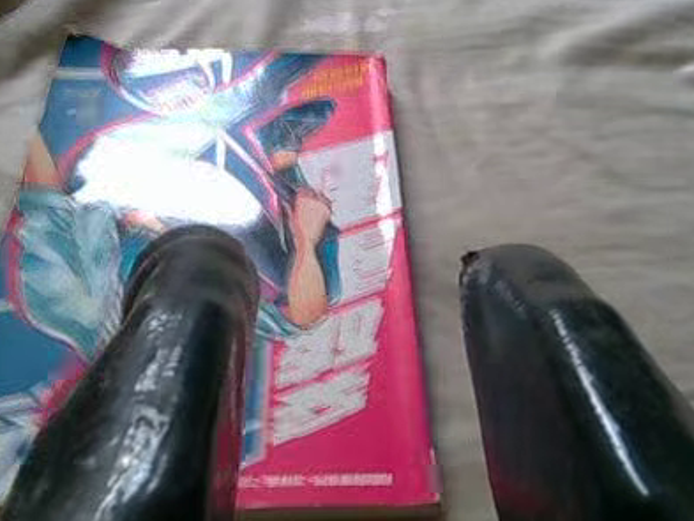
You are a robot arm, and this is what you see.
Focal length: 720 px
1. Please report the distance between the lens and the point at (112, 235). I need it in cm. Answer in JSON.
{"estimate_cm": 25.6}
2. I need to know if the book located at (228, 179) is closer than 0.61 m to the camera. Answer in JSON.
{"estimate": true}
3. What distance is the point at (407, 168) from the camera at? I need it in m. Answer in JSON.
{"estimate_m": 0.298}
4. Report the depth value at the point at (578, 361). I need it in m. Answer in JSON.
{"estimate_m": 0.068}
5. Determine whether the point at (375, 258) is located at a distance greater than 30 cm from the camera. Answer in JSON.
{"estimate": false}
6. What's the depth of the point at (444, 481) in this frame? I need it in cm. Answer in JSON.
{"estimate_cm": 22.0}
